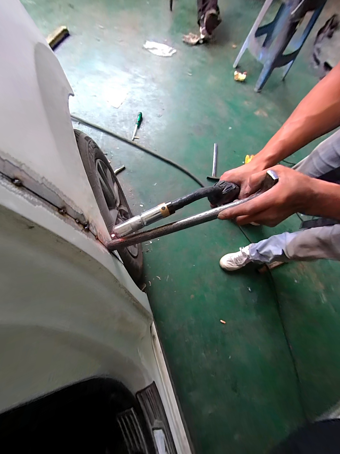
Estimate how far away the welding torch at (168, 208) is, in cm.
26.7
